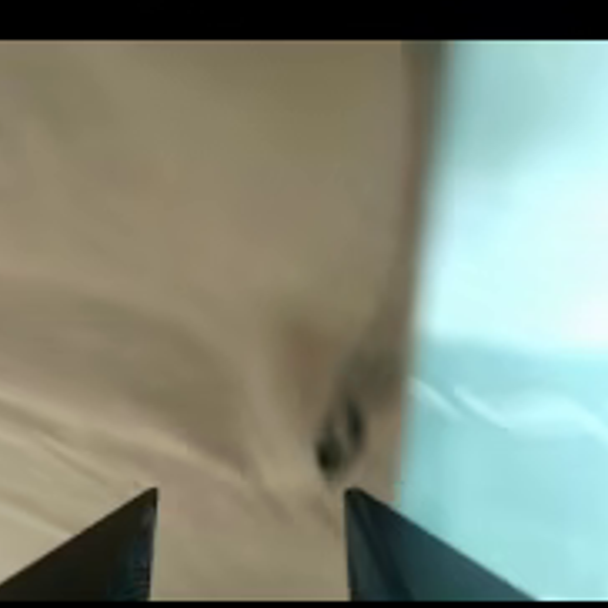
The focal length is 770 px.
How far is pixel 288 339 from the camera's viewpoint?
0.23 m

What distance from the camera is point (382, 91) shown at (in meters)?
0.18

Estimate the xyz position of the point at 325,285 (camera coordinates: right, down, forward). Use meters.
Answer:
(0.006, -0.005, 0.211)

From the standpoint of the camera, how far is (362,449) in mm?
240

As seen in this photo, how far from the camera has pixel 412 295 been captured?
20.2cm

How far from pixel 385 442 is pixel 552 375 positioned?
0.06 metres

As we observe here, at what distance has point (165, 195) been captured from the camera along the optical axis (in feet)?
0.71

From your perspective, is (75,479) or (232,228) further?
(75,479)

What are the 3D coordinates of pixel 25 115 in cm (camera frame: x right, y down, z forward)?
(-8.0, -5.4, 22.0)

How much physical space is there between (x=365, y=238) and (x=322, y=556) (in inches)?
5.33

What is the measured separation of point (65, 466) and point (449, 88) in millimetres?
227

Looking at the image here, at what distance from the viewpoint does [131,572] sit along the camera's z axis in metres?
0.16

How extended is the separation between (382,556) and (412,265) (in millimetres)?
74

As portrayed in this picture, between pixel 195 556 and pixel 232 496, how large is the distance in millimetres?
50

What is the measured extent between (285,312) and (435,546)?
8.7 cm

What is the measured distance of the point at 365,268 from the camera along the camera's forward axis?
0.20 metres

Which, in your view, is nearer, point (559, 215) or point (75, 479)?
point (559, 215)

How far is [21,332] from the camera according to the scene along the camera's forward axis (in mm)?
277

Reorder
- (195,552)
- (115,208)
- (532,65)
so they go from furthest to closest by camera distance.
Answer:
(195,552), (115,208), (532,65)

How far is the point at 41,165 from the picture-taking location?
0.748 ft

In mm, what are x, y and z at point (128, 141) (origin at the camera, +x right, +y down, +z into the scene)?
(-48, -44, 210)

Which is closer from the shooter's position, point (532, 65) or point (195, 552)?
point (532, 65)

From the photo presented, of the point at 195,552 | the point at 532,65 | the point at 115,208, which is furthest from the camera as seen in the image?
the point at 195,552
